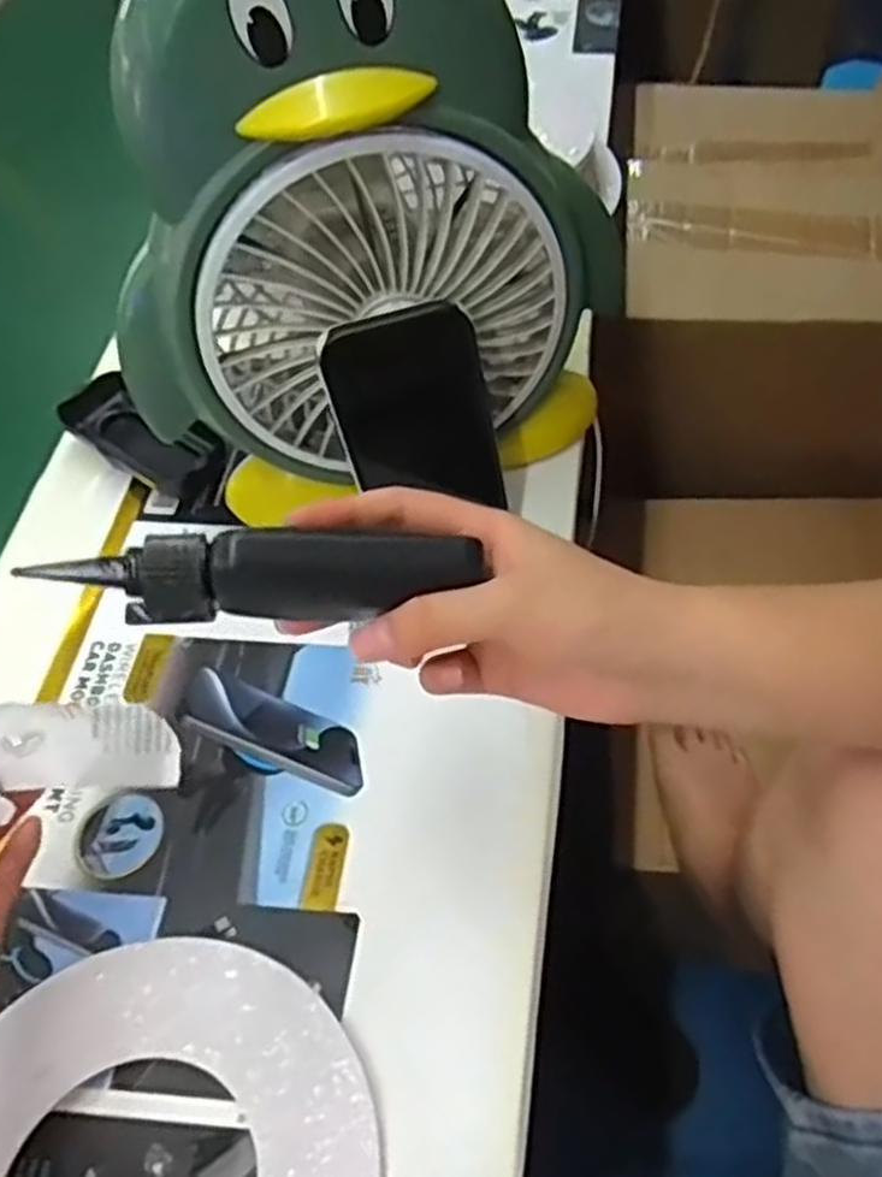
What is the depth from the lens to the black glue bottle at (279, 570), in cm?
29.2
